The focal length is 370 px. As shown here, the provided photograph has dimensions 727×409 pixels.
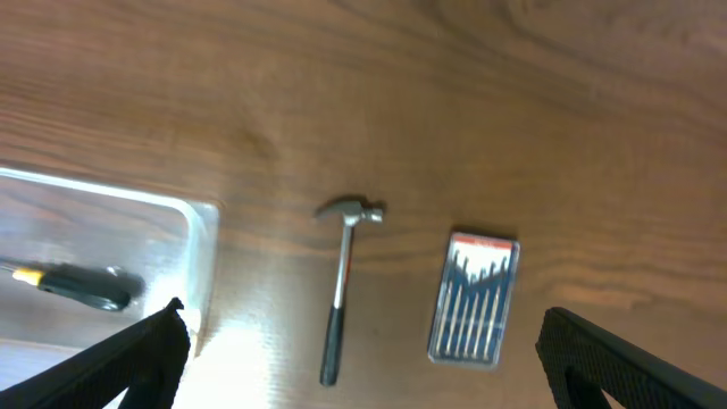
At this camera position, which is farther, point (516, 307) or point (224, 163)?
point (516, 307)

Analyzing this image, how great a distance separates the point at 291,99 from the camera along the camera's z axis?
350mm

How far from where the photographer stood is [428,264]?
0.374 metres

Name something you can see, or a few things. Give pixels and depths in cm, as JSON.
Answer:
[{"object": "container", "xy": [199, 244], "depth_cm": 35.1}, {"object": "hammer", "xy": [339, 290], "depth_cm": 36.4}]

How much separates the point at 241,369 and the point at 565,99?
42.6 centimetres

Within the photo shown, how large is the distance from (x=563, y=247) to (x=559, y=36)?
0.215 meters

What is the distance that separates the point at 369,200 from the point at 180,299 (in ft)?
0.676

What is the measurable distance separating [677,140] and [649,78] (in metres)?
0.073

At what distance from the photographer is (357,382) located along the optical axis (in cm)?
37.5

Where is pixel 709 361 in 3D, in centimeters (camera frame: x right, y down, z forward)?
(39.2, 17.8, 41.2)

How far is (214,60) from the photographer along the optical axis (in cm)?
34.1

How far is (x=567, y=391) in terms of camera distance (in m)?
0.082

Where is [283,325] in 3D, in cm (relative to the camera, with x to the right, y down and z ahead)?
(-7.6, 12.1, 36.4)

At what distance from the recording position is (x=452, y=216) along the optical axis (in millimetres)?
372

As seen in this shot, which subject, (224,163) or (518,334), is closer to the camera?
(224,163)

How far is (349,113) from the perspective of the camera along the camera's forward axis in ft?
1.168

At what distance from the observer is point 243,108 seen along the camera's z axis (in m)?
0.347
